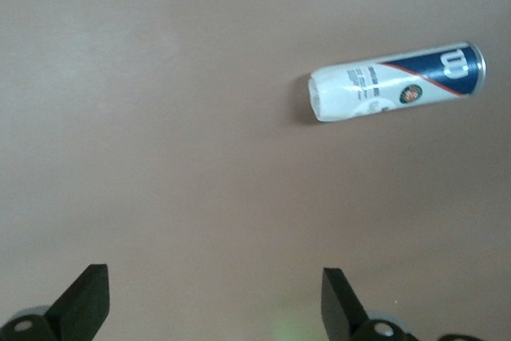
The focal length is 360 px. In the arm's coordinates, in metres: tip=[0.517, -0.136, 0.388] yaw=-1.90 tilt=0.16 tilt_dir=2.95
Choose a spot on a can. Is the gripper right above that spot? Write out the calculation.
Can: at (445, 73)
Where the gripper would land: (225, 128)
Gap right in the picture ≈ 0.283 m
Gap up in the picture ≈ 0.080 m
Picture right, in the arm's axes = (cos(yaw), sin(yaw)) = (cos(-1.90), sin(-1.90)) = (-0.323, -0.946)
Picture up, in the arm's axes = (-sin(yaw), cos(yaw)) = (0.946, -0.323)
Move = gap right × picture right + gap up × picture up = 0.283 × (-0.323, -0.946) + 0.080 × (0.946, -0.323) = (-0.016, -0.294) m
Goal = tip + move = (0.517, -0.136) + (-0.016, -0.294) = (0.501, -0.430) m
Length of the move = √((-0.016)² + (-0.294)²) = 0.294 m
Lined up (within 0.02 m)? 0.294 ≥ 0.02, so no
